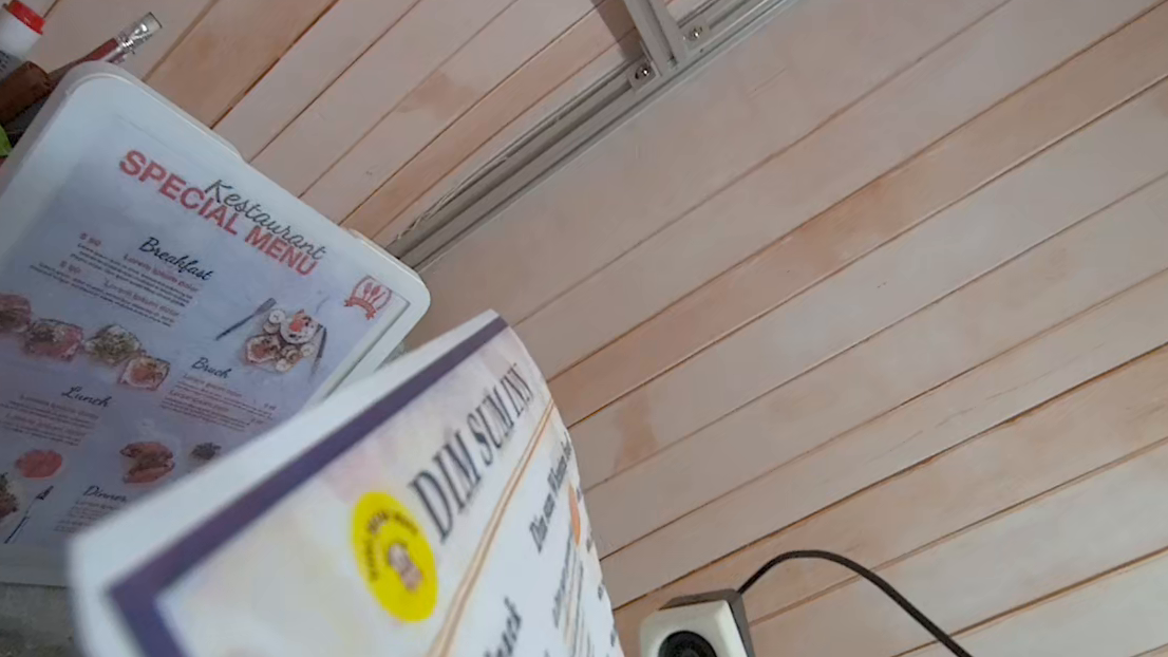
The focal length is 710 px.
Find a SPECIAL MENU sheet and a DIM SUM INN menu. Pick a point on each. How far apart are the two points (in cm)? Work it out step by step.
SPECIAL MENU sheet: at (163, 322), depth ≈ 27.6 cm
DIM SUM INN menu: at (346, 621), depth ≈ 7.0 cm
Difference in the image plane ≈ 14.6 cm
Depth difference = 27.6 - 7.0 = 20.6 cm
Distance = sqrt(difference in the image plane^2 + depth difference^2) = sqrt(14.6^2 + 20.6^2) = 25.2 cm
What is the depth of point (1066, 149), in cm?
60.6
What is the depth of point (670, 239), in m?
0.720
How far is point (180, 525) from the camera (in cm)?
5.7
